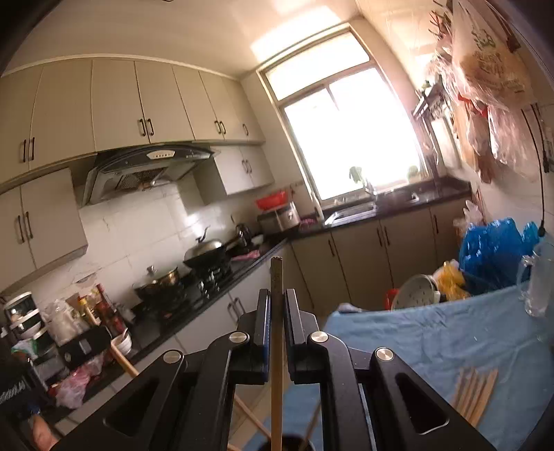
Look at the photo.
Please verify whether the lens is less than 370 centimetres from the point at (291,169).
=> yes
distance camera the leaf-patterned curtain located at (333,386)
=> no leaf-patterned curtain visible
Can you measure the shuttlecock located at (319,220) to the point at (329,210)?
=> shuttlecock not found
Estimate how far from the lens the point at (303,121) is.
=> 191 centimetres
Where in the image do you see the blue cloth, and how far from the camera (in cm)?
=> (433,332), 35 centimetres
